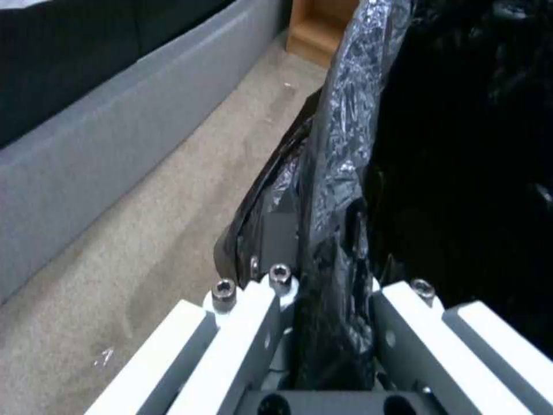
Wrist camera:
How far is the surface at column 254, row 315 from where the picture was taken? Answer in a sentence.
From where the picture was taken, the surface at column 254, row 315 is about 0.079 m away.

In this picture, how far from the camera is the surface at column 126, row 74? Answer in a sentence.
From where the picture was taken, the surface at column 126, row 74 is about 0.514 m away.

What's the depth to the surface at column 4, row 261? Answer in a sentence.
In camera coordinates, the surface at column 4, row 261 has a depth of 0.408 m.

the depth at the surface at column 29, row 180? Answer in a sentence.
The camera sees the surface at column 29, row 180 at a depth of 0.399 m.

